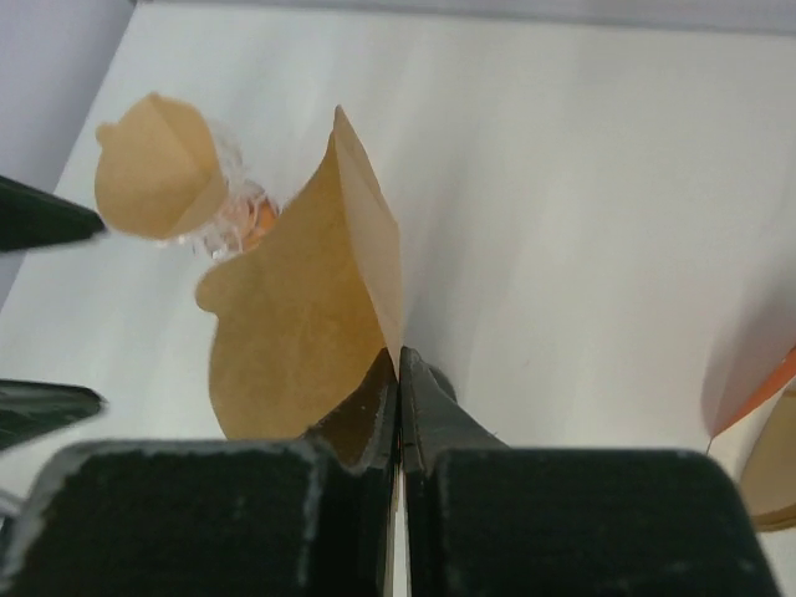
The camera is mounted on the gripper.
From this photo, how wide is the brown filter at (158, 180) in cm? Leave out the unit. 9.3
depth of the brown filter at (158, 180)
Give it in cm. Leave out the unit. 38.5
